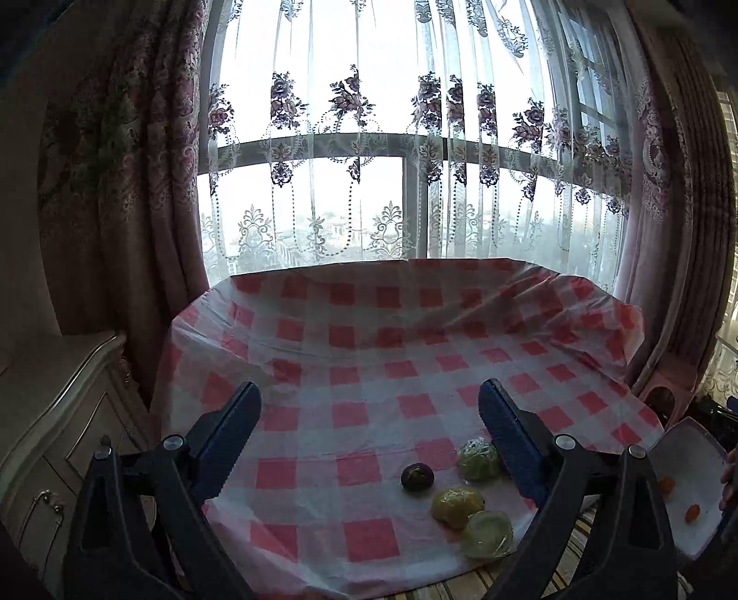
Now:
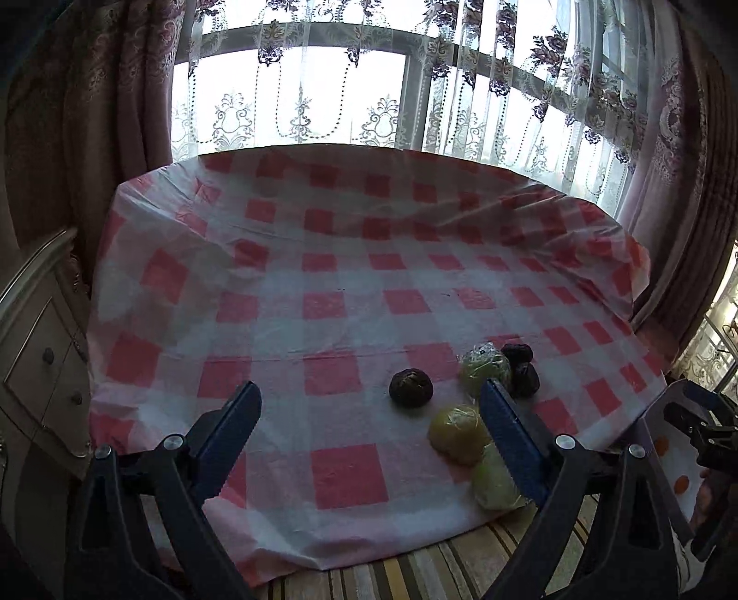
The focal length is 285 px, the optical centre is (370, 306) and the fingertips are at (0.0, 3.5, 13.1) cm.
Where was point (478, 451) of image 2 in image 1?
[465, 520]
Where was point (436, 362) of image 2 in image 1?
[439, 454]
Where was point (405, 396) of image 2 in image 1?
[412, 484]
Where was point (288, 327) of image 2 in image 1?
[322, 433]
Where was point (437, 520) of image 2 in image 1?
[436, 568]
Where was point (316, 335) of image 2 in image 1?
[344, 440]
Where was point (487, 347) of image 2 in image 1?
[477, 441]
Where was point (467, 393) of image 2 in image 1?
[462, 477]
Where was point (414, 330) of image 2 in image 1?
[422, 430]
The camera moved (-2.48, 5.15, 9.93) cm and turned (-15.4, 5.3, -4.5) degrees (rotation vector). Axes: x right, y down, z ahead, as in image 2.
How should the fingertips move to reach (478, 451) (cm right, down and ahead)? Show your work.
Match in image 1: (465, 520)
Lens distortion: too large to triangulate
Estimated depth ≈ 21.1 cm
Right of the camera ≈ 9.3 cm
Down from the camera ≈ 12.5 cm
Offset = (right, down, depth) − fingertips = (9.3, 12.5, 21.1) − (0.0, 3.5, 13.1) = (9.3, 9.0, 8.0) cm
Is that point where the fingertips would close? no
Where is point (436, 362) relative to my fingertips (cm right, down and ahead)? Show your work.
Match in image 1: (439, 454)
Lens distortion: too large to triangulate
Estimated depth ≈ 31.2 cm
Right of the camera ≈ 7.4 cm
Down from the camera ≈ 6.3 cm
Offset = (right, down, depth) − fingertips = (7.4, 6.3, 31.2) − (0.0, 3.5, 13.1) = (7.4, 2.8, 18.1) cm
Is that point where the fingertips would close? no
